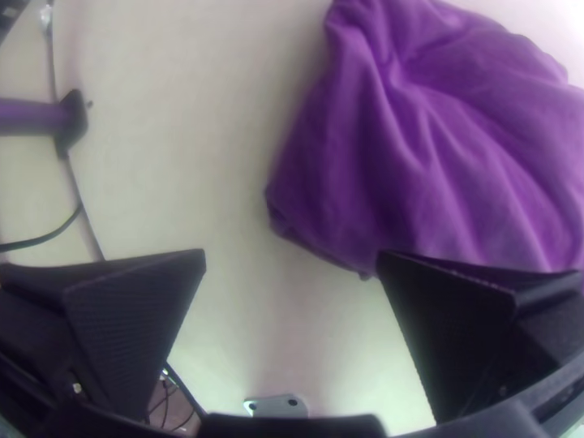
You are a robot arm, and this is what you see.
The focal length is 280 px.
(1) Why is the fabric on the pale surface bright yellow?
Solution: It is not yellow; it is purple.
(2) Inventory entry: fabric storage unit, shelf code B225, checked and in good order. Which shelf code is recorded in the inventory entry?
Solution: B225
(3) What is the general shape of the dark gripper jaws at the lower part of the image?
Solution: Tapered and wedge-like
(4) What's the depth of the point at x=455, y=154 in this frame? Tell me briefly.
Solution: Depth: 92mm.
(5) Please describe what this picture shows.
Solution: A gripper with two dark jaws is positioned above a pale surface on which a crumpled purple cloth lies, with some cables visible at the left.
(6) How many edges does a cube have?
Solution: Twelve edges
(7) Pixel x=367, y=104 nearer to the lens than pixel x=379, y=300? Write 1 for yes and 0 for no.
Solution: 1
